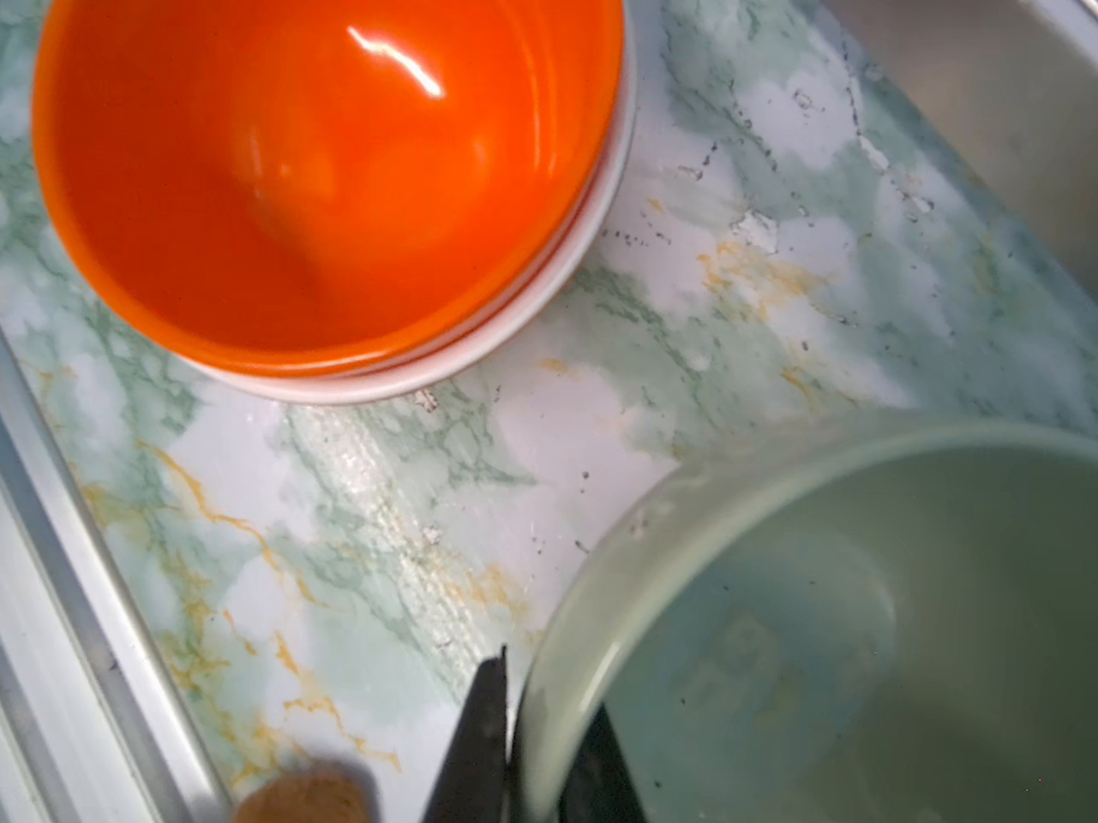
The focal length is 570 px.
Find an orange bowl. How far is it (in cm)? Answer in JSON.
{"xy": [333, 44], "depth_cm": 14.2}
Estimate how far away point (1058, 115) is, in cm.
10.5
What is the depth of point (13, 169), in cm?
19.3
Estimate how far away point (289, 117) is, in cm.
14.3
